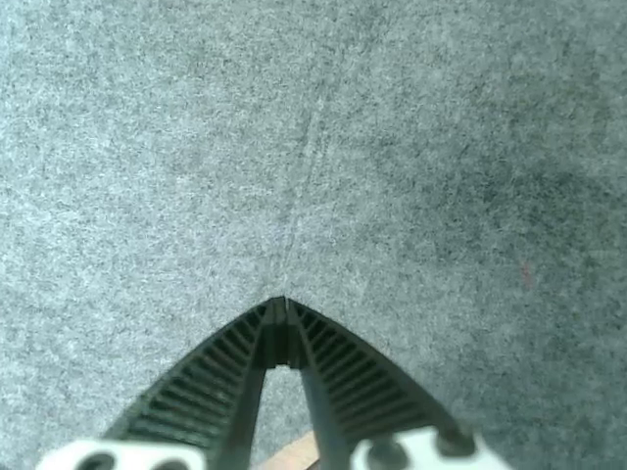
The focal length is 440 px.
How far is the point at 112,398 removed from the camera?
254 mm

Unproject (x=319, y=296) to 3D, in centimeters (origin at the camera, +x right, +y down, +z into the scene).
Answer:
(0.4, 3.3, 23.9)

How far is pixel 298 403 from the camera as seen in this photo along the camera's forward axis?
241 mm

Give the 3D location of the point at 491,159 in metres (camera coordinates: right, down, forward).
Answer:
(0.092, -0.039, 0.227)

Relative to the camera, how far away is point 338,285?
0.780 ft

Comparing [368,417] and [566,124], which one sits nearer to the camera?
[368,417]

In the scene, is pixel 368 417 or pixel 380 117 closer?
pixel 368 417

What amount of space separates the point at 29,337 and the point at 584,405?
30.8 cm

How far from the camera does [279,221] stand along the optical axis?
0.784ft

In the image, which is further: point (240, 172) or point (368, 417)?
point (240, 172)

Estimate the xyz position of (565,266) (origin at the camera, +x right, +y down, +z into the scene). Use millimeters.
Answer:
(130, 16, 227)

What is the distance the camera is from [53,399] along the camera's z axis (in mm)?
257

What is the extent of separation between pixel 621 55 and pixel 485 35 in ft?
0.22

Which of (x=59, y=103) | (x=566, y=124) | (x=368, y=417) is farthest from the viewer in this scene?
(x=59, y=103)

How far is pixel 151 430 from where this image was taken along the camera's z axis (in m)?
0.08

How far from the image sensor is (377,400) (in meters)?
0.09

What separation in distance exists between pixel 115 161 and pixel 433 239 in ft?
0.58

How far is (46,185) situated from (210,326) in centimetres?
12.2

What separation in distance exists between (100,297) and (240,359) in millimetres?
179

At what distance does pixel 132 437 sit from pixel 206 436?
1.3 cm

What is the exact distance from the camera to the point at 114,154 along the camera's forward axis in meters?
0.24

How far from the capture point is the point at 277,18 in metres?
0.23

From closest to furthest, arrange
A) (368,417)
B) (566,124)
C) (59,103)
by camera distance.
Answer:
(368,417) → (566,124) → (59,103)
